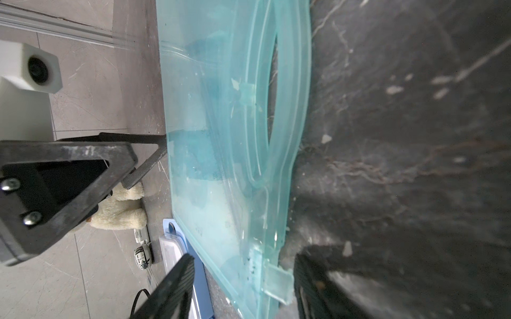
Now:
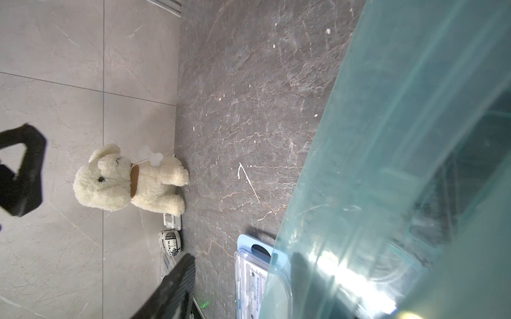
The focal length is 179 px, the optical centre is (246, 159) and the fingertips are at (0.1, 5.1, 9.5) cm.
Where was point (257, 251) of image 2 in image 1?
[171, 229]
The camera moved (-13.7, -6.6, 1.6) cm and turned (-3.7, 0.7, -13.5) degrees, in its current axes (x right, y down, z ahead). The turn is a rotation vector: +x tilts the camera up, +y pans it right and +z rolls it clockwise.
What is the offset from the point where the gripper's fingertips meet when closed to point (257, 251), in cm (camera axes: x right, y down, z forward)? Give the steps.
Same point in image 1: (171, 229)
Lens distortion: small
Without the rotation = (171, 229) rotated by (3.7, -0.7, 13.5) degrees = (157, 197)
Shift in x = 157 − 257 = -100 px
Pixels from centre = 157 − 246 = -89 px
Depth = (focal length × move right − pixels from centre × move ahead) / shift = (179 × (-13.7) − (-89) × 1.6) / (-100) = (-2452.3 − (-142.4)) / (-100) = -2309.9 / (-100) = 23.1 cm
Right of the camera ≈ 1.5 cm
Down from the camera ≈ 11.1 cm
From the fingertips = (right, down, depth) − fingertips = (1.5, 11.1, 23.1) − (0.1, 5.1, 9.5) = (1.4, 6.0, 13.6) cm
Between the fingers? no
